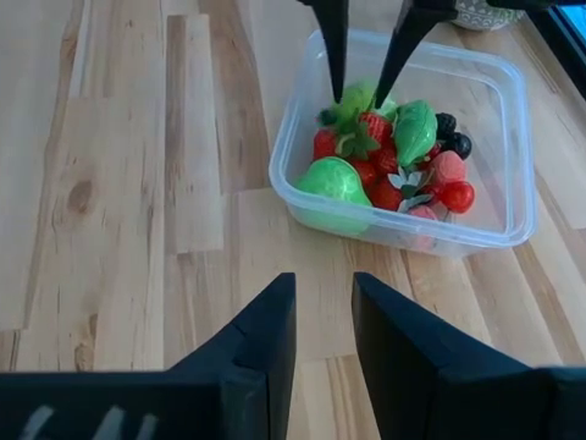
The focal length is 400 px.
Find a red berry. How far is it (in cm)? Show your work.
Position in the image: (457, 196)
Endpoints: (445, 184), (471, 207)
Span in pixels = sqrt((471 - 445)^2 + (207 - 184)^2) = 35 px
True span: about 2.6 cm
Distance from the camera = focal length * true span / span in pixels = 400 * 2.6 / 35 = 29.7 cm
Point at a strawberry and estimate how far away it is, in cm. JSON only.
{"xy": [366, 171], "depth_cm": 30.3}
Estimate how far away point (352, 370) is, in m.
0.257
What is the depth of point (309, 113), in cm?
34.4
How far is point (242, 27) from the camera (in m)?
0.402
